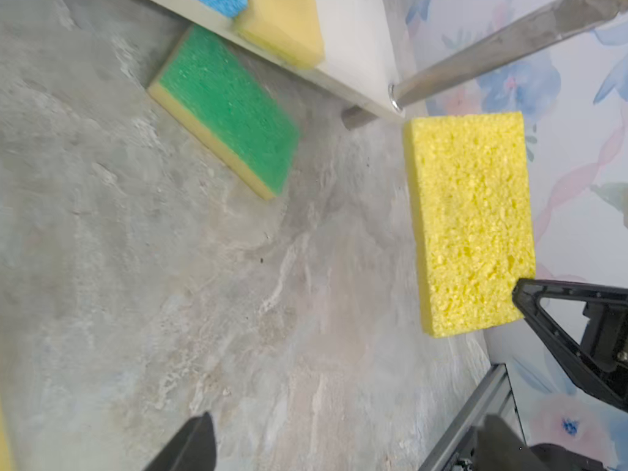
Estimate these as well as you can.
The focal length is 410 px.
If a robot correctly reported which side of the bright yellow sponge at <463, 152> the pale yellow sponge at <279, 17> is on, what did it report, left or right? Left.
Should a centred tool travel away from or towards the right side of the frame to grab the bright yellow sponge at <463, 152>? Towards.
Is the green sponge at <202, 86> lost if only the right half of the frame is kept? Yes.
